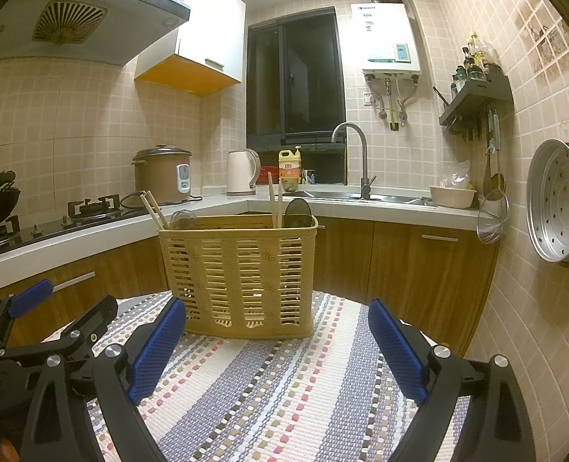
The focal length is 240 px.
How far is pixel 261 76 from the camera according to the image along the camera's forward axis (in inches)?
61.07

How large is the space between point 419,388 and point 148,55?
1.453 metres

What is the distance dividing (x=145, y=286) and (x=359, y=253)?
2.388 feet

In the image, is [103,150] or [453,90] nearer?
[453,90]

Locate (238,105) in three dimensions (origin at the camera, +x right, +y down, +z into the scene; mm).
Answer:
(-315, -874, 1490)

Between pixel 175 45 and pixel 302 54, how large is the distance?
95.9cm

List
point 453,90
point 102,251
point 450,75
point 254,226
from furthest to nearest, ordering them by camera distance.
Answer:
1. point 450,75
2. point 453,90
3. point 102,251
4. point 254,226

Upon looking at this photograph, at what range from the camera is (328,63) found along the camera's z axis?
1317 millimetres

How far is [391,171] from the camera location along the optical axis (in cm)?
127.6

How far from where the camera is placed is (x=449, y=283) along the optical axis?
2.418 ft

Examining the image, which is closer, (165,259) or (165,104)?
(165,259)

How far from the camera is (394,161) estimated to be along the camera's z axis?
1254 millimetres

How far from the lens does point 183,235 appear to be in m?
0.258

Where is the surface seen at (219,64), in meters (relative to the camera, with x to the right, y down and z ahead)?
(-0.345, -0.902, 1.040)

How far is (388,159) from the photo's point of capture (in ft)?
4.159

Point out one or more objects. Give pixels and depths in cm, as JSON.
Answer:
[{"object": "basket", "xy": [237, 273], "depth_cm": 26.6}]

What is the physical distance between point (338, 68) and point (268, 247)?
5.028 ft

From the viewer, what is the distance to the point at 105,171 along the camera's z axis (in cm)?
89.9
